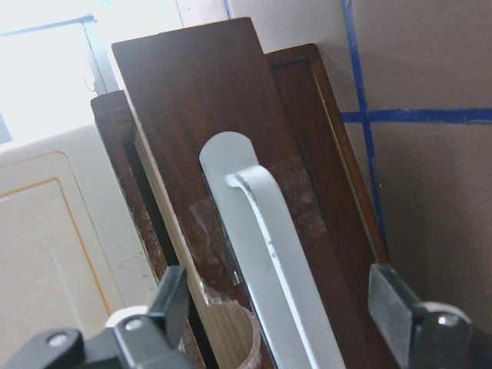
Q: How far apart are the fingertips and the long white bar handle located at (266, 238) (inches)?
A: 0.6in from the fingertips.
